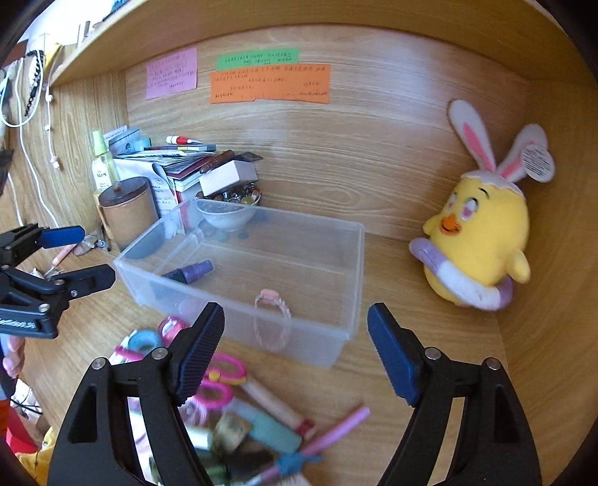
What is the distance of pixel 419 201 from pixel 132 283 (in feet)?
1.402

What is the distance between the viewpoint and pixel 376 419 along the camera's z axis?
0.159 metres

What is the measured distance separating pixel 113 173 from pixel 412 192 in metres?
0.506

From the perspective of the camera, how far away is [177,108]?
354mm

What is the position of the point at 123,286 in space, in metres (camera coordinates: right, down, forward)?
(-0.255, 0.057, 0.273)

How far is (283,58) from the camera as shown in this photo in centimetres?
26.2

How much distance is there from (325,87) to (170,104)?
311mm

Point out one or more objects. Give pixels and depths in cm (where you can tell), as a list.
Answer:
- clear plastic bin (351,239)
- yellow plush chick (482,239): 19.1 cm
- pink braided bracelet (273,301)
- dark purple spray bottle (189,272): 27.0 cm

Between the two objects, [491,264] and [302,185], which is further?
[302,185]

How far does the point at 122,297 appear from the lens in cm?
25.7

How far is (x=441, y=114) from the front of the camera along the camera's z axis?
0.243 m

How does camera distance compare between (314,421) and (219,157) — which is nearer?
(314,421)

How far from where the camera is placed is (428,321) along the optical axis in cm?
24.7

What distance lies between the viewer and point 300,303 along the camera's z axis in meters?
0.273

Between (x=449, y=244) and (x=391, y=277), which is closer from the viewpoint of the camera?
(x=449, y=244)

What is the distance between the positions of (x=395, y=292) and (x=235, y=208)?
0.250 meters

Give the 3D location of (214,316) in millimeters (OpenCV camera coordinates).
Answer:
(-35, 30, 94)

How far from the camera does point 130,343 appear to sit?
0.599 feet
